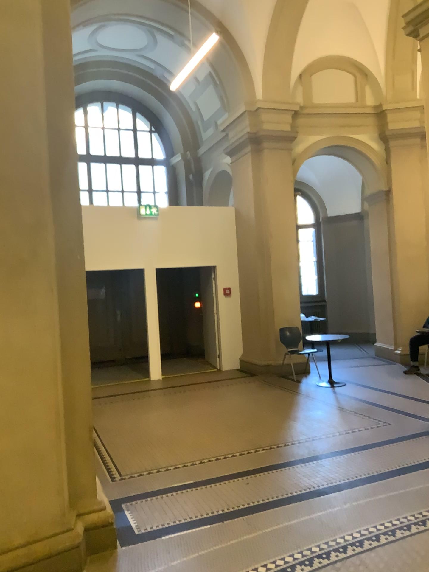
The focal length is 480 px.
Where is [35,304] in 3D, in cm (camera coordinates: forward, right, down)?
(272, -101, 14)

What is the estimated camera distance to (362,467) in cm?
396

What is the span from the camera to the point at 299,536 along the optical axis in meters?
2.95

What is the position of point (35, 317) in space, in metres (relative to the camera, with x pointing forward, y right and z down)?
(2.71, -1.01, 0.21)

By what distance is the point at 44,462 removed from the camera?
269 cm

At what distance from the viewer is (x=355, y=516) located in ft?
10.4

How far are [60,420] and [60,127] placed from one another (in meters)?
1.78

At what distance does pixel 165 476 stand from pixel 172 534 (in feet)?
3.11

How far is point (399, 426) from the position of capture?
189 inches

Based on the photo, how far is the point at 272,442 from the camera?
4.66m

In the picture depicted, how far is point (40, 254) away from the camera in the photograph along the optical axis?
278 centimetres

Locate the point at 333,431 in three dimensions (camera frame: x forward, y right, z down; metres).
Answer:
(4.82, 1.21, 1.53)

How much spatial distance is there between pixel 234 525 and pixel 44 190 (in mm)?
2457

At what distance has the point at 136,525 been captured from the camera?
3.16 meters

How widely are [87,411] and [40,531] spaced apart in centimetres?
71

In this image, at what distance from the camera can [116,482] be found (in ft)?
12.6
